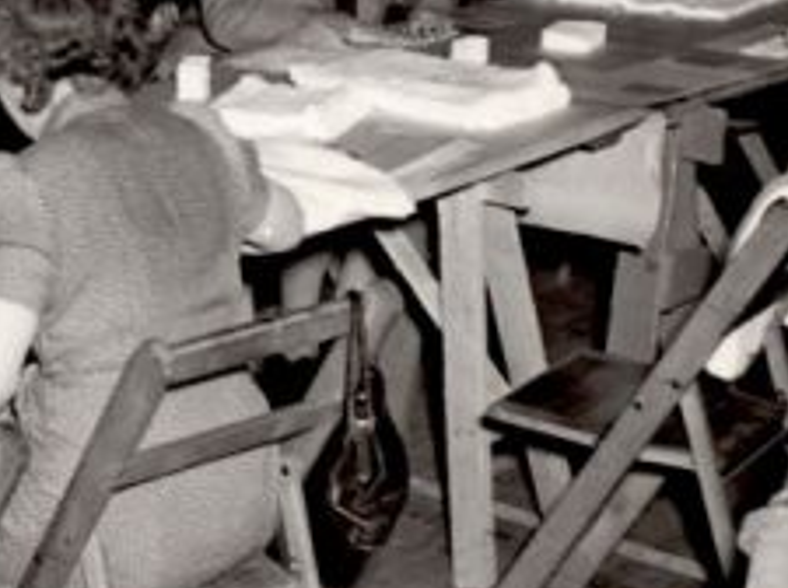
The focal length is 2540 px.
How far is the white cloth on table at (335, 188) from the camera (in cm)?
477.0
